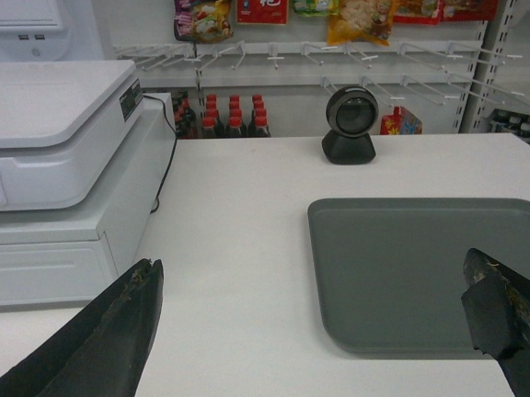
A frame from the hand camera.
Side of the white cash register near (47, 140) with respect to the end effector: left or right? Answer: left
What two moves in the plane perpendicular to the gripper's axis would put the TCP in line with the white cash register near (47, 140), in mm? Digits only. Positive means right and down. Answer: (-198, 55)
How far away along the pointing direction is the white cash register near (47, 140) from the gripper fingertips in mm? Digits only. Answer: 209
